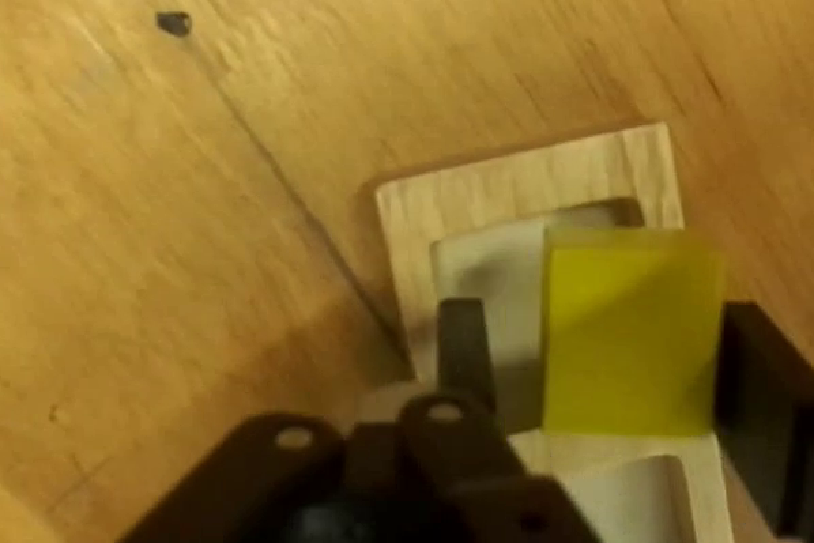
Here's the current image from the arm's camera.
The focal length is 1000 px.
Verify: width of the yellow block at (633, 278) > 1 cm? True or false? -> True
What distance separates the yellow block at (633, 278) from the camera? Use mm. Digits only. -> 157
